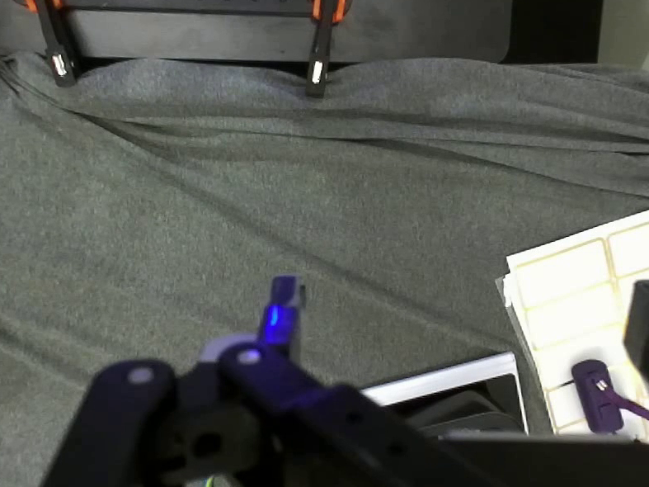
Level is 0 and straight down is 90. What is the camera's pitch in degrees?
75
